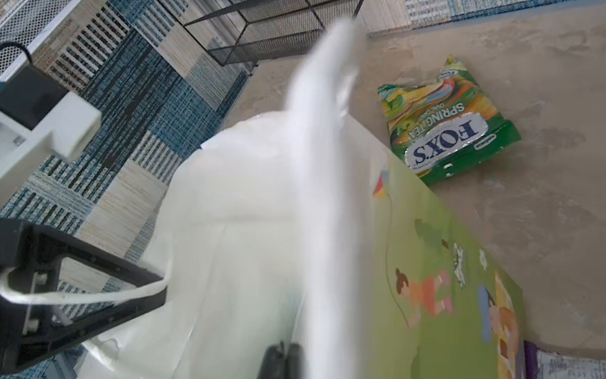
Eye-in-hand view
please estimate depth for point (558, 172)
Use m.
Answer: Approx. 0.358 metres.
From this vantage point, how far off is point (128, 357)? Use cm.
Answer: Approx. 21.5 centimetres.
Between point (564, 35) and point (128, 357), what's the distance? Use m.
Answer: Approx. 0.540 metres.
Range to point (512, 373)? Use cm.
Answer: Approx. 25.6 centimetres.
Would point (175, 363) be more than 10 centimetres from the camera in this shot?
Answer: Yes.
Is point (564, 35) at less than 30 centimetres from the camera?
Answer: No.
